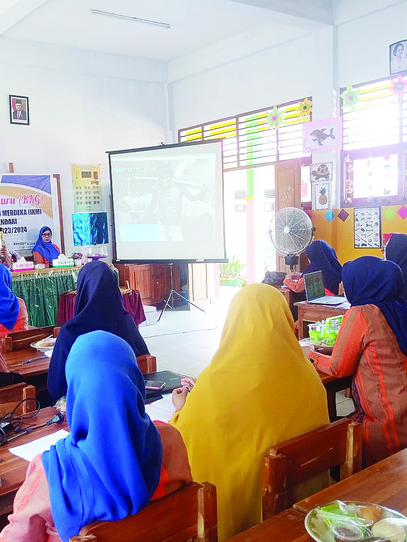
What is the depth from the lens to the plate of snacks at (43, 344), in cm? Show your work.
Edge pixels: (31, 347), (56, 338)
Physical size across the line of sight ≈ 16.5 cm
Size in pixels = √((56 − 31)² + (347 − 338)²) = 27 px
Focal length ≈ 520 px
Distance = focal length × physical size / size in pixels = 520 × 16.5 / 27 = 317.8 cm
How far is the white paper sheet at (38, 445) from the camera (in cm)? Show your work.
Edge pixels: (11, 453), (68, 432)
Physical size across the line of sight ≈ 20.7 cm
Size in pixels = √((68 − 11)² + (453 − 432)²) = 61 px
Distance = focal length × physical size / size in pixels = 520 × 20.7 / 61 = 176.5 cm
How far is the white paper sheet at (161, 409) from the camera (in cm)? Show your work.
Edge pixels: (145, 408), (174, 408)
Physical size across the line of sight ≈ 11.8 cm
Size in pixels = 174 − 145 = 29 px
Distance = focal length × physical size / size in pixels = 520 × 11.8 / 29 = 211.6 cm
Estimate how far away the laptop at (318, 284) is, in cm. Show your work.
Edge pixels: (306, 299), (346, 299)
Physical size across the line of sight ≈ 32.3 cm
Size in pixels = 346 − 306 = 40 px
Distance = focal length × physical size / size in pixels = 520 × 32.3 / 40 = 419.9 cm
